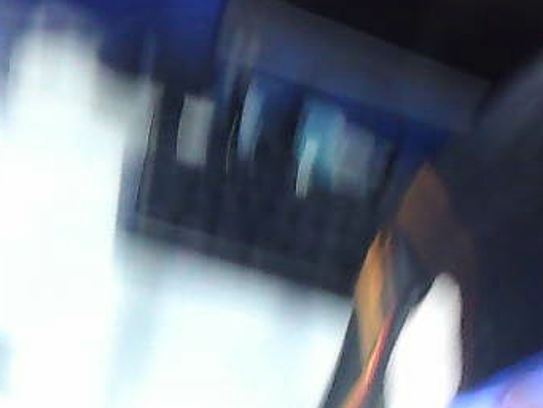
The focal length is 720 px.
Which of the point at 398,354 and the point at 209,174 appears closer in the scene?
the point at 398,354

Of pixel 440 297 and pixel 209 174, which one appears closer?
pixel 440 297

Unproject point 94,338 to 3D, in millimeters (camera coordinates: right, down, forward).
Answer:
(-93, 71, 385)

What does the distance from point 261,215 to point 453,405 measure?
24.4cm

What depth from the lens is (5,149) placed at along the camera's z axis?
49.3cm

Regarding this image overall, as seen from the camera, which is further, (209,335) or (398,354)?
(209,335)

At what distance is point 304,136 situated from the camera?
61.3 centimetres

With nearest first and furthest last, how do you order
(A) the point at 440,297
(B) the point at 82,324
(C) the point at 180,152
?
(A) the point at 440,297 → (B) the point at 82,324 → (C) the point at 180,152

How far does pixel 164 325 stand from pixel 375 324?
0.140 m

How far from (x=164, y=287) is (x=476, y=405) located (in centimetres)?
23.0

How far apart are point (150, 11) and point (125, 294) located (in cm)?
34.8

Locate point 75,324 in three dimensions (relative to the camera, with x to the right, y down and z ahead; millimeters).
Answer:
(-104, 64, 389)

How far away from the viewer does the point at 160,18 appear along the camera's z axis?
27.07 inches

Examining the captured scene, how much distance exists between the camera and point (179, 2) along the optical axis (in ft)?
2.233

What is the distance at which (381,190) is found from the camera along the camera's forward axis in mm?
573

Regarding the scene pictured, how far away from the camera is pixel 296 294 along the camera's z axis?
482mm

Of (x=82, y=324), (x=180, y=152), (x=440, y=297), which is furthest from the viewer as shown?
(x=180, y=152)

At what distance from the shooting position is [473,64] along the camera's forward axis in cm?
51.0

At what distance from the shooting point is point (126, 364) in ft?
1.243

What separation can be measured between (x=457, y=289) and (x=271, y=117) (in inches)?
12.86

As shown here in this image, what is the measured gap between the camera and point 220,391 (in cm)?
39.0

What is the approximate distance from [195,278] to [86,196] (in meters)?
0.091

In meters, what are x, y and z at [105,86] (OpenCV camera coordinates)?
(-0.121, -0.086, 0.551)
